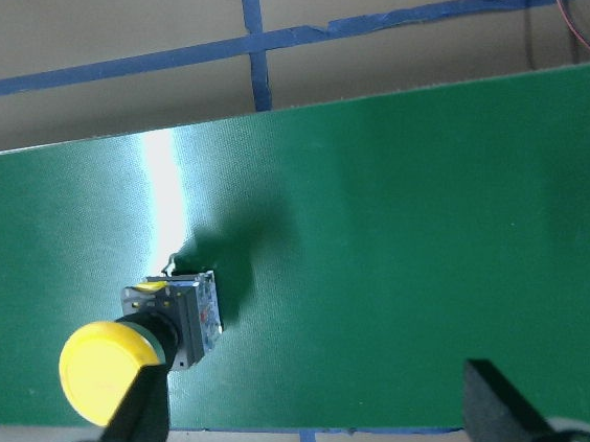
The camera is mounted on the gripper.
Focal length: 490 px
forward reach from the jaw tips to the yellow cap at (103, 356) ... 24 mm
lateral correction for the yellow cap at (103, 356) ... Left by 78 mm
